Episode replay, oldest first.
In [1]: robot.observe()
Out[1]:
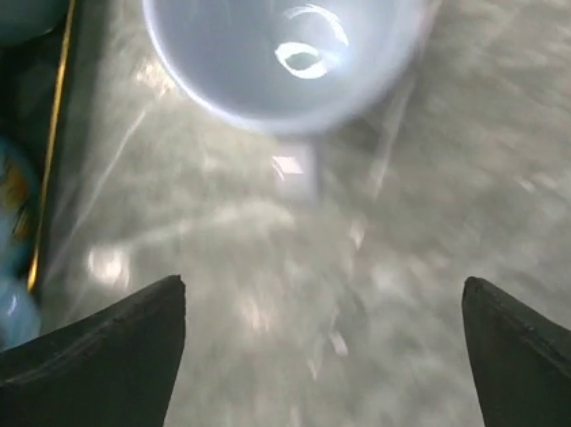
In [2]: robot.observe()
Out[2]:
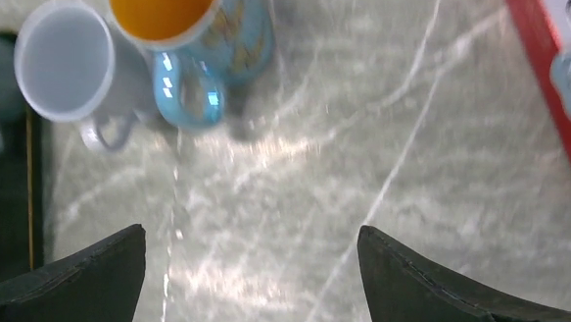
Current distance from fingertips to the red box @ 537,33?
252 mm
